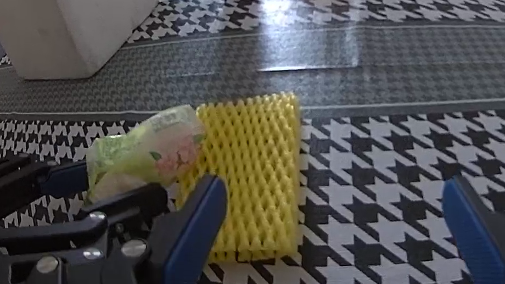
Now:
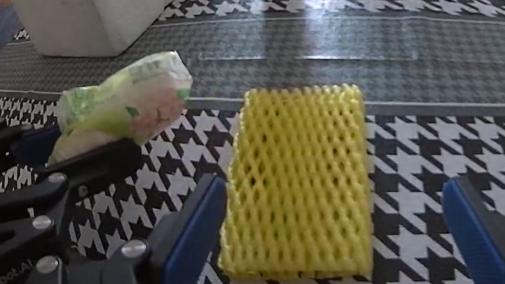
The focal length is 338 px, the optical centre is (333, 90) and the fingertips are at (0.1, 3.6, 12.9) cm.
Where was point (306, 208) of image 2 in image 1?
[240, 201]
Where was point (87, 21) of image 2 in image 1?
[62, 47]
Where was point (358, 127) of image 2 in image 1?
[291, 129]
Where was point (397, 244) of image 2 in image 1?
[326, 232]
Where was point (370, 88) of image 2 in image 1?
[309, 94]
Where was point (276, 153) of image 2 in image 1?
[220, 157]
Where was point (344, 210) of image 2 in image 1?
[273, 201]
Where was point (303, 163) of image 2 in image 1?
[241, 163]
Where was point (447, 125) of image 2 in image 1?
[379, 124]
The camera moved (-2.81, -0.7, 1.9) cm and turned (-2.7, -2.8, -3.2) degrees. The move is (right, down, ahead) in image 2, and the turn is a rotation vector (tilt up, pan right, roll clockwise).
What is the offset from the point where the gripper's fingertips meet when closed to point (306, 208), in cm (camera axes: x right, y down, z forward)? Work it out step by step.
In image 1: (240, 201)
Lens distortion: too large to triangulate
Depth by eye ≈ 14.2 cm
Right of the camera ≈ -1.2 cm
Down from the camera ≈ 5.2 cm
Offset = (right, down, depth) − fingertips = (-1.2, 5.2, 14.2) − (0.1, 3.6, 12.9) = (-1.3, 1.6, 1.3) cm
If I closed now, would that point be between the fingertips? no
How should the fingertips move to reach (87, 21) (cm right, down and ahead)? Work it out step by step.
In image 1: (62, 47)
Lens distortion: too large to triangulate
Depth by eye ≈ 24.0 cm
Right of the camera ≈ -22.3 cm
Down from the camera ≈ -6.2 cm
Offset = (right, down, depth) − fingertips = (-22.3, -6.2, 24.0) − (0.1, 3.6, 12.9) = (-22.4, -9.8, 11.1) cm
If I closed now, would that point be between the fingertips? no
